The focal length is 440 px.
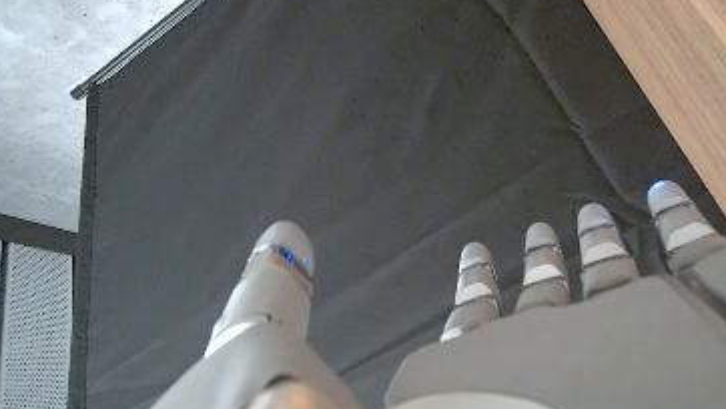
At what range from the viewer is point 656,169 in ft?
1.280

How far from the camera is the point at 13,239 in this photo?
4.317 feet

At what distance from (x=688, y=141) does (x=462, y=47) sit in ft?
0.950

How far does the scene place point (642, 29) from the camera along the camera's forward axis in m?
0.373

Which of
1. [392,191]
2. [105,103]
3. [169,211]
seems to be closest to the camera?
[392,191]

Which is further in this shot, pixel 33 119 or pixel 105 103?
pixel 33 119

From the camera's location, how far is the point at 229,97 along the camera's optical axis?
0.744 metres

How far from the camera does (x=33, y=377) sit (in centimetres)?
120.0

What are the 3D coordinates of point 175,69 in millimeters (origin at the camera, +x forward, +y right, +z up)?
(846, -315, 216)

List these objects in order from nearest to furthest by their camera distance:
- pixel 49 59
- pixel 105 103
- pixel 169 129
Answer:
pixel 169 129 → pixel 105 103 → pixel 49 59

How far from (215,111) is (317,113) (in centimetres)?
20.1

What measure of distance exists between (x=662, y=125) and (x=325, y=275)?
39.5 centimetres

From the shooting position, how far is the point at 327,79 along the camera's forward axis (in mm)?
653

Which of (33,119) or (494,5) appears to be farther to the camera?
(33,119)

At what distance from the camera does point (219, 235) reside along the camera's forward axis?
0.645 meters

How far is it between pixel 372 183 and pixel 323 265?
10.7 centimetres

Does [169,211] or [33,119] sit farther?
[33,119]

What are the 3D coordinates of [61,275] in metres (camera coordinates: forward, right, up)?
(1.359, -0.791, -0.177)

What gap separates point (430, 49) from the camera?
582 mm

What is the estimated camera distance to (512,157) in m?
0.470

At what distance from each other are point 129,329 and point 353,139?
387 millimetres

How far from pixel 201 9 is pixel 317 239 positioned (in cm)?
53.8

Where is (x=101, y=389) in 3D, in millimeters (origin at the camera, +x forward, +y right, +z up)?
(650, -333, -223)
